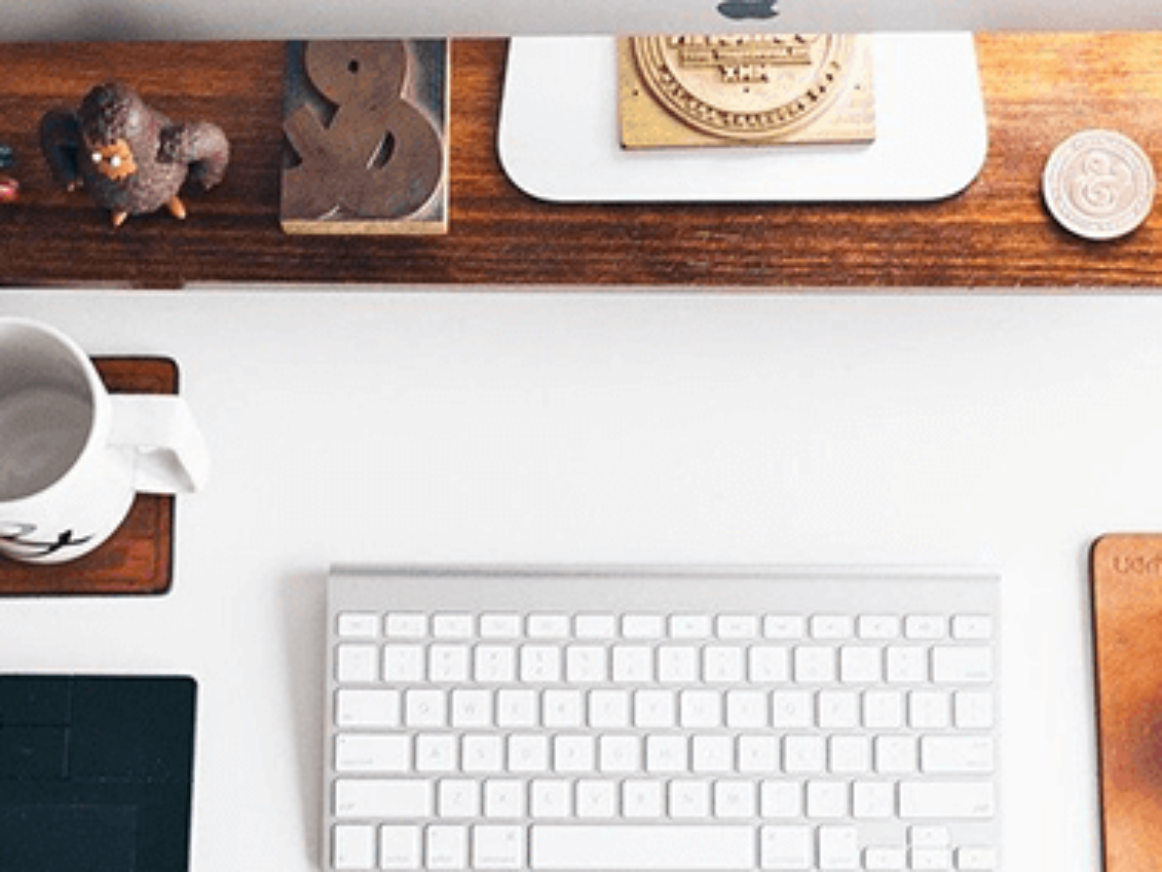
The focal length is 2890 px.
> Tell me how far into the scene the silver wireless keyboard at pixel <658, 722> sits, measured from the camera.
115.5 centimetres
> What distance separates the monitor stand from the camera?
112.3 centimetres
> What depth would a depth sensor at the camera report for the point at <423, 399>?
118.7 centimetres
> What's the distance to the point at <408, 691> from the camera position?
115.5 centimetres
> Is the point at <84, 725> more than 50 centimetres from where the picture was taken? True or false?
True
